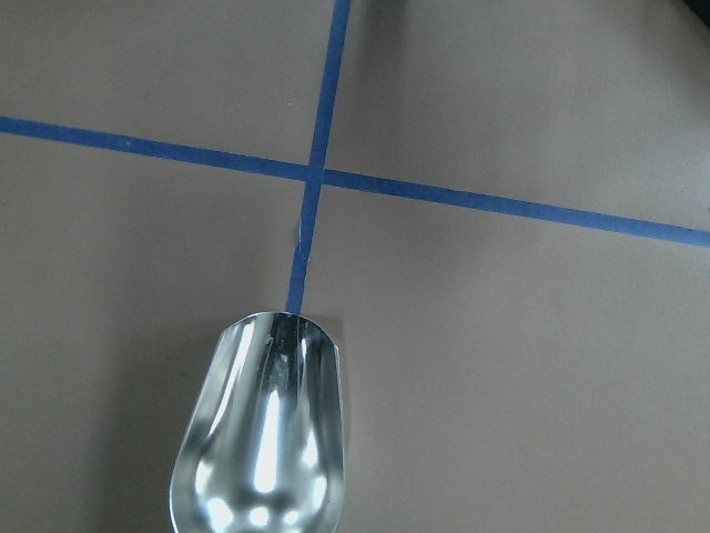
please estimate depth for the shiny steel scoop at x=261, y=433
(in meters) 0.305
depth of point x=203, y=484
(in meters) 0.303
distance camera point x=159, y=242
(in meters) 0.324
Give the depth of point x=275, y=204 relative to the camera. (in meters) 0.326
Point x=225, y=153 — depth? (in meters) 0.324
